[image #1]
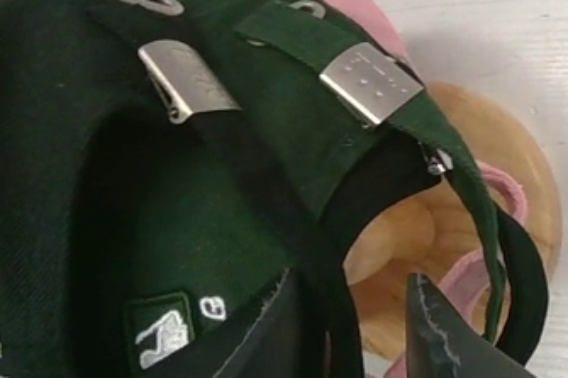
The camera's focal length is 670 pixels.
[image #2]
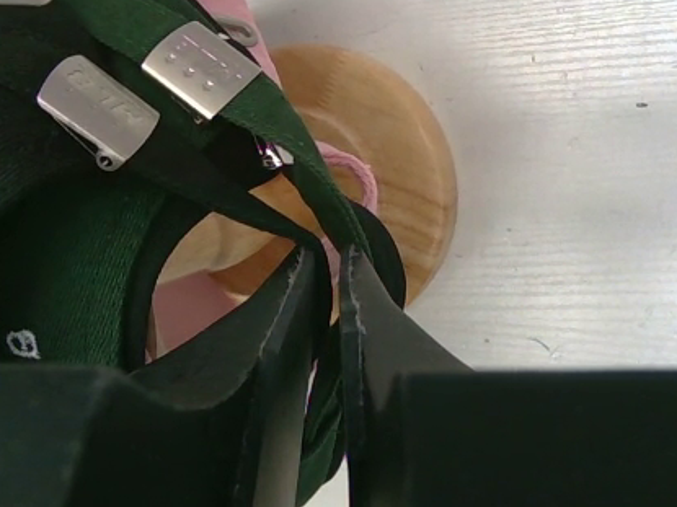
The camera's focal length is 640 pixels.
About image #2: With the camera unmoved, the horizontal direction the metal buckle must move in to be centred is right.
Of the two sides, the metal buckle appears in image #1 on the right.
